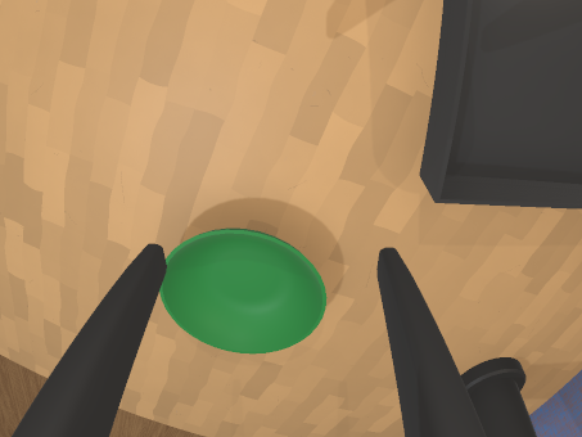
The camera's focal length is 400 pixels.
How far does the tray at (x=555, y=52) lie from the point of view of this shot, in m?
0.217 m from the camera.
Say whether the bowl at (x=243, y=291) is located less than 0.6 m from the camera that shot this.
yes
